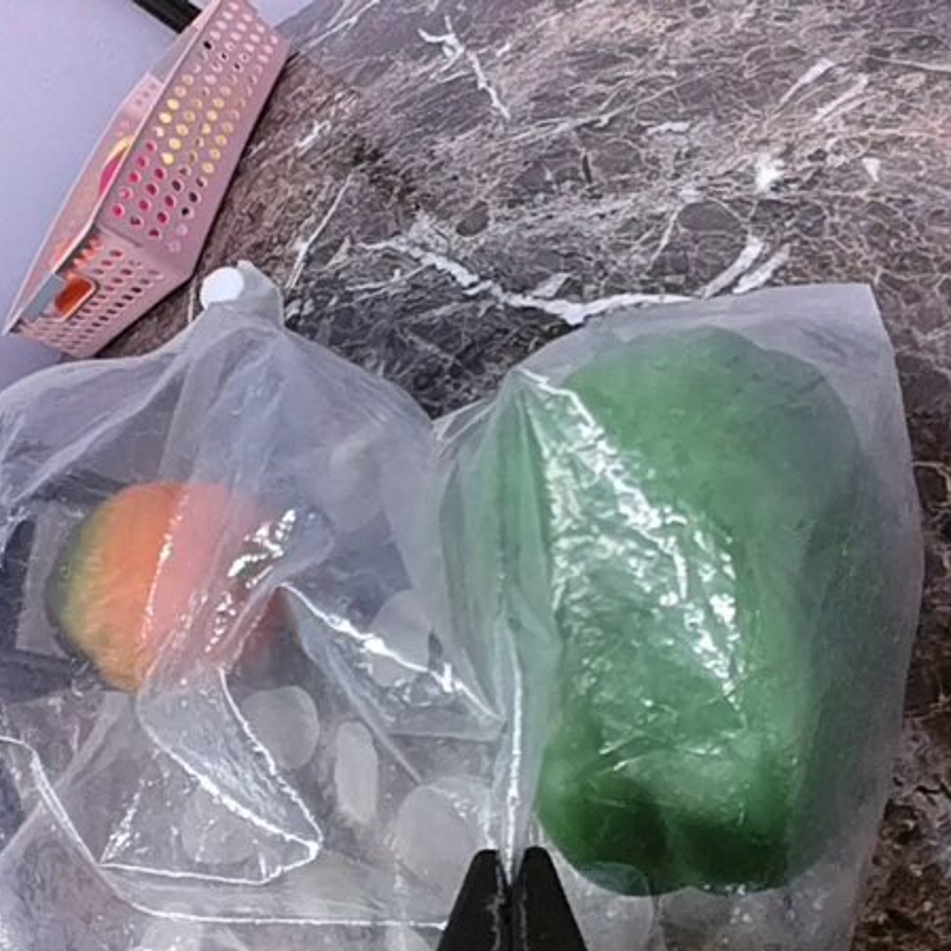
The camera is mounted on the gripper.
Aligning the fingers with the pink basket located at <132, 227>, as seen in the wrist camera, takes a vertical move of 79 mm up.
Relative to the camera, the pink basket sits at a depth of 390 mm.
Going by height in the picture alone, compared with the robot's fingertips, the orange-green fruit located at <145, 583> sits higher.
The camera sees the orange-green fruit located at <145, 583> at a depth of 176 mm.
